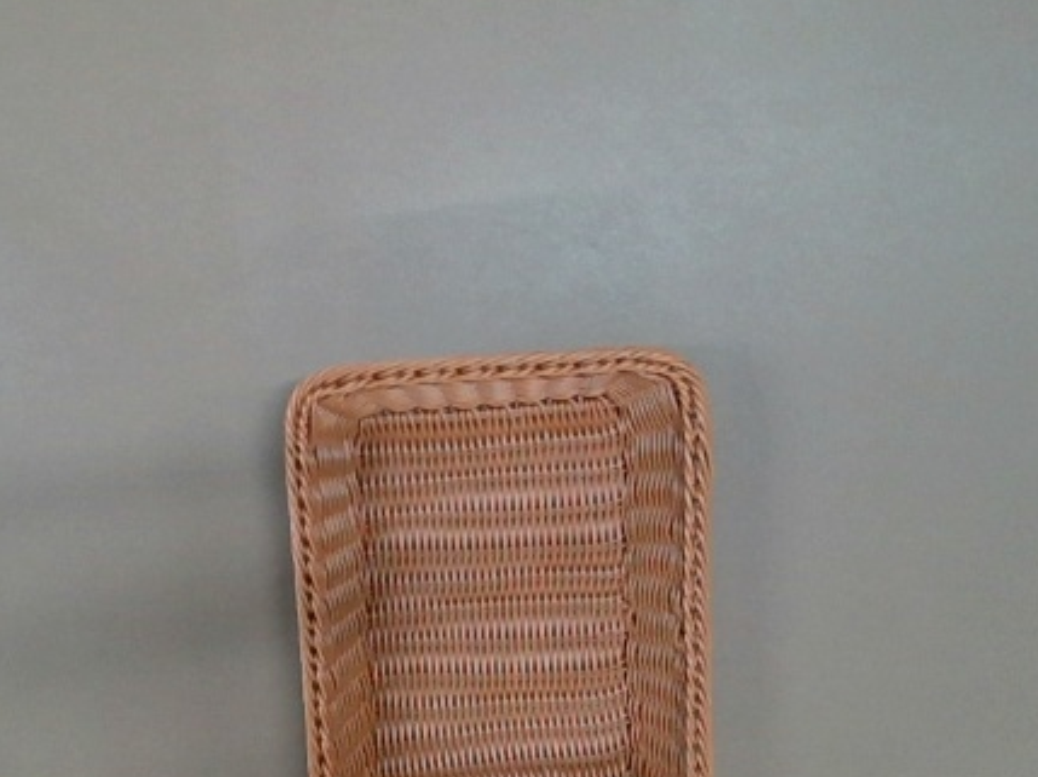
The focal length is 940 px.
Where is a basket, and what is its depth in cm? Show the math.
Pixel: (499, 511)
Opposite edges: (302, 642), (708, 616)
Span in pixels = sqrt((708 - 302)^2 + (642 - 616)^2) = 407 px
Actual span: about 24.4 cm
Depth = focal length * actual span / span in pixels = 940 * 24.4 / 407 = 56.4 cm
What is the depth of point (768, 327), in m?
0.583
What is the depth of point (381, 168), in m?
0.583
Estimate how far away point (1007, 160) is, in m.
0.560
